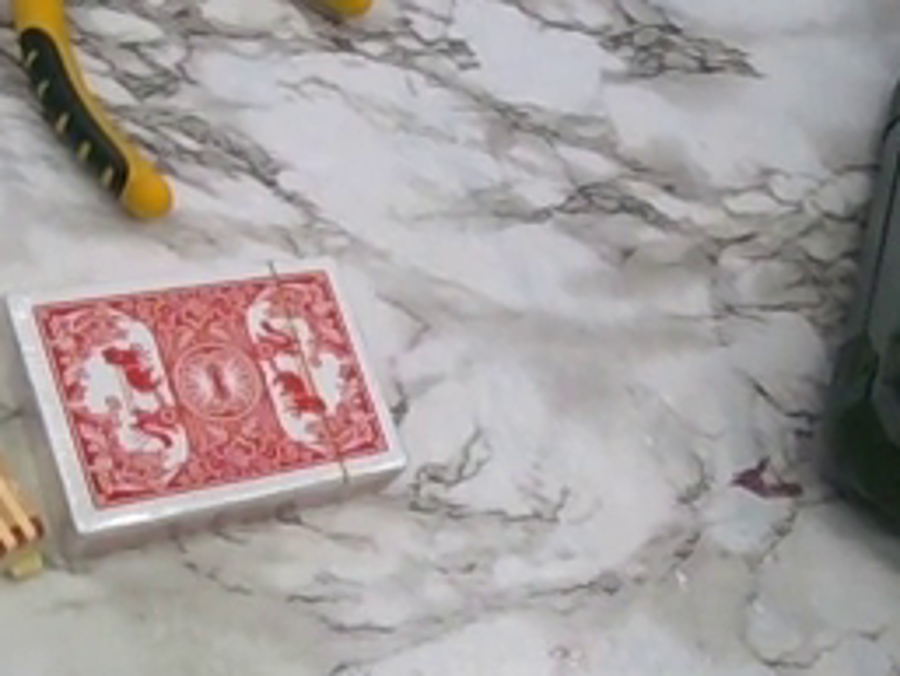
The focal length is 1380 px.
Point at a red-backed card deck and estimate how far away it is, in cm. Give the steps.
Position in the image: (201, 401)
Edge pixels: (42, 427), (363, 353)
Span in the image = √((363 - 42)² + (427 - 353)²) = 329 px
Real span ≈ 8.7 cm
Distance = focal length · real span / span in the image = 1380 · 8.7 / 329 = 36.5 cm
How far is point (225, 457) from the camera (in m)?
0.349
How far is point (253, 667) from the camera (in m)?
0.354
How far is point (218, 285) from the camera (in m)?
0.363
